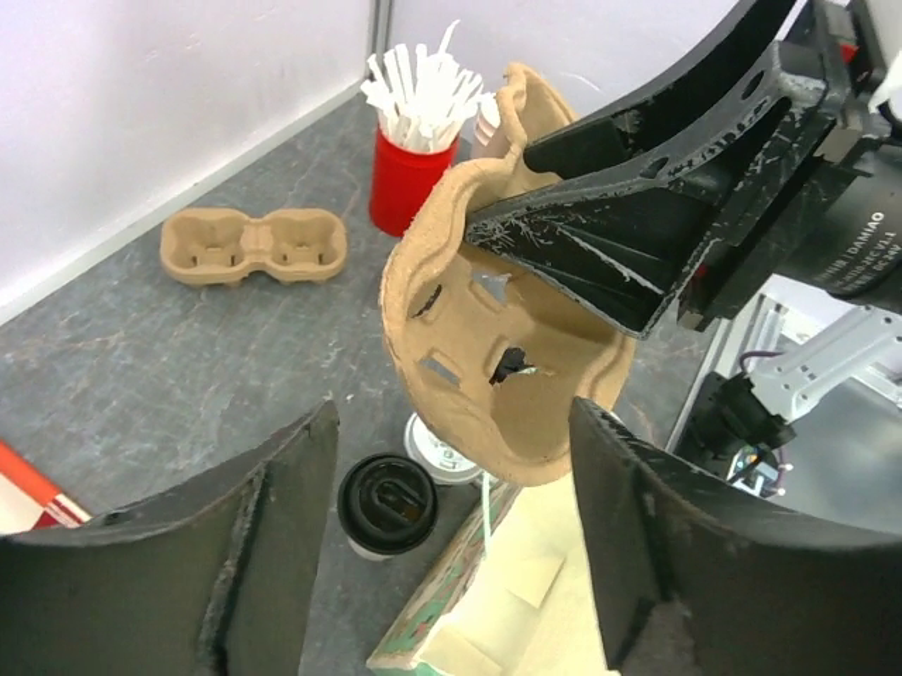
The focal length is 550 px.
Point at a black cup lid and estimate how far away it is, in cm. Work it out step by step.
Pixel: (386, 493)
Opposite edges: (386, 454), (386, 554)
Apparent size = 554 - 454 = 100 px
Physical size ≈ 8.4 cm
Distance from the camera = focal length · physical size / apparent size = 550 · 8.4 / 100 = 46.2 cm
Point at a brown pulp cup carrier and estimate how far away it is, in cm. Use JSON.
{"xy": [461, 306], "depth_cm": 22.9}
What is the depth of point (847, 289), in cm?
18.0
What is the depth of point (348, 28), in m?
0.884
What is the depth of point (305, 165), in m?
0.832
